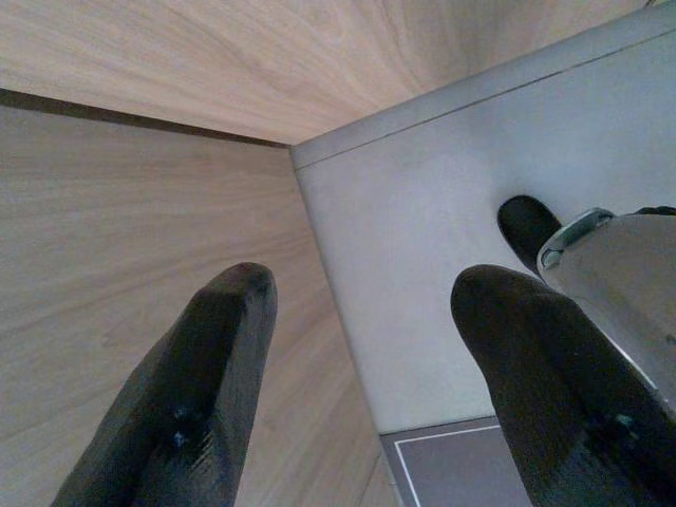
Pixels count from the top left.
1. Looking at this photo, is pixel (x=544, y=382) or pixel (x=86, y=237) farther from where the picture was taken?
Probably pixel (x=86, y=237).
2. Say the depth of pixel (x=269, y=195). No need to be exact.
Roughly 24 inches.
3. So how far is pixel (x=269, y=195) from pixel (x=86, y=237)? No need to be exact.
The distance is about 12 inches.
